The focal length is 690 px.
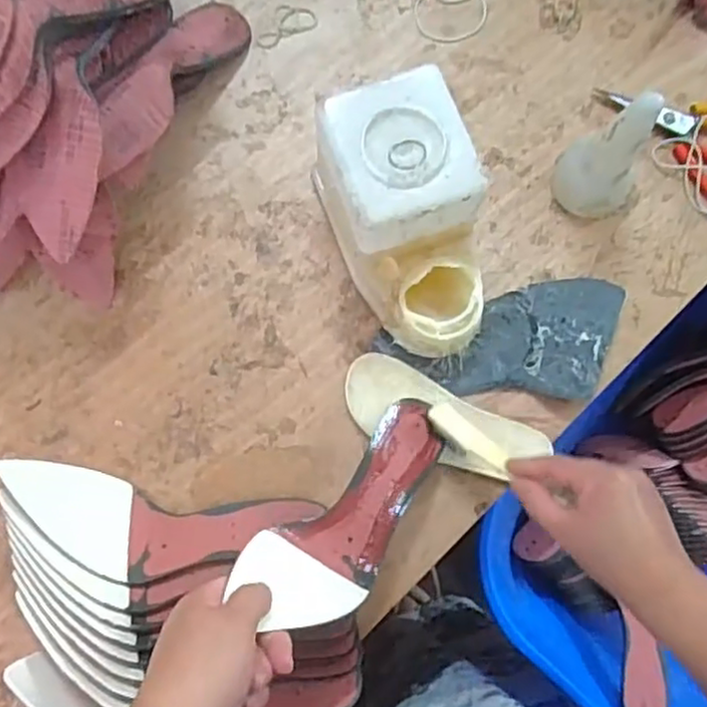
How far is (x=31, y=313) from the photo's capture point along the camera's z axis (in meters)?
0.605

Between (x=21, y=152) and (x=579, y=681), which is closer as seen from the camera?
(x=21, y=152)

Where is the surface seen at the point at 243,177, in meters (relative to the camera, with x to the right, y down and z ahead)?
(-0.102, -0.163, 0.638)

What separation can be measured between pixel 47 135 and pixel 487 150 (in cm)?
37.8

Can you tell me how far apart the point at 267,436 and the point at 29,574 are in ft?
0.671

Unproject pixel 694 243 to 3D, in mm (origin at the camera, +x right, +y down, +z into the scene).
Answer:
(314, -101, 634)

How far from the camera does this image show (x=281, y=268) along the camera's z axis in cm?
61.9

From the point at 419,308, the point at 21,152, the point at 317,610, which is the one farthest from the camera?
the point at 419,308

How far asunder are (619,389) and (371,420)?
36.3 cm

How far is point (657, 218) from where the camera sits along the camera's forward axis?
0.636 meters

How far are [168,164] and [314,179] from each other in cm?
13.6

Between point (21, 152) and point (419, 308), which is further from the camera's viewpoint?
point (419, 308)

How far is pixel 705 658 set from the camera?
0.387 metres

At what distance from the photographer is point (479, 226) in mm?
630

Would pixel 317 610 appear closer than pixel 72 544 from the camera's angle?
Yes

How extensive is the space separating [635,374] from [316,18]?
516 millimetres

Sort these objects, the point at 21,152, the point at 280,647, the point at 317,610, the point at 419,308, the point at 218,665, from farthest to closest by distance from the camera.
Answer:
the point at 419,308 → the point at 21,152 → the point at 317,610 → the point at 280,647 → the point at 218,665

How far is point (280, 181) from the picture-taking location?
638 millimetres

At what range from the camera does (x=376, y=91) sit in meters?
0.520

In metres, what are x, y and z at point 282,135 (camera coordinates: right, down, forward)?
(-0.067, -0.205, 0.647)

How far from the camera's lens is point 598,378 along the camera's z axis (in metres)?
0.590

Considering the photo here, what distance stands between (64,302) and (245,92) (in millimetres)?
258

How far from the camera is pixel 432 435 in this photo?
1.870ft
